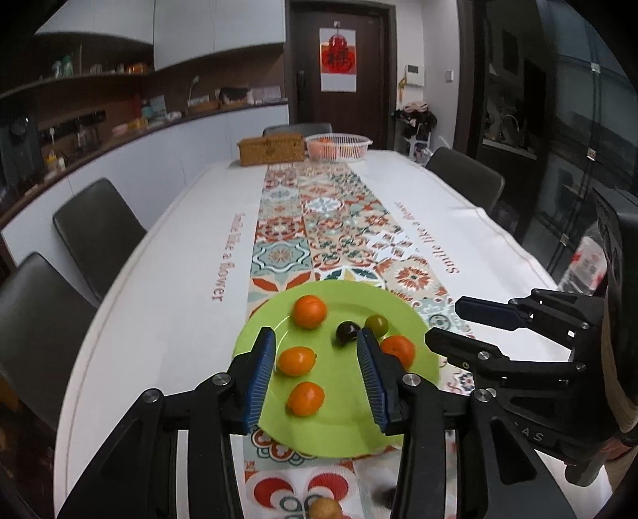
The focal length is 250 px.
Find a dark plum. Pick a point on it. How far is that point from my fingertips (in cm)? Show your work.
Where the fingertips would meet: pixel (315, 335), depth ≈ 13.1 cm
Dark plum: pixel (346, 332), depth ≈ 25.9 cm
Ahead = object depth − fingertip depth = 25.9 − 13.1 = 12.8 cm
Right of the fingertips ≈ 3.3 cm
Down from the fingertips ≈ 3.2 cm
Straight-line distance = √(ahead² + right² + down²) = √(12.8² + 3.3² + 3.2²) = 13.6 cm
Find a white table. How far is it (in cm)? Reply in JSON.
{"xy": [167, 304], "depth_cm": 32.7}
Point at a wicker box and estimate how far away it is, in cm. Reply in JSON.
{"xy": [272, 149], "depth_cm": 84.0}
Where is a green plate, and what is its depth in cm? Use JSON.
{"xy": [343, 435], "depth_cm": 18.0}
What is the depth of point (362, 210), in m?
0.537
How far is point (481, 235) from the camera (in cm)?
46.0
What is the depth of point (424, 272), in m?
0.367
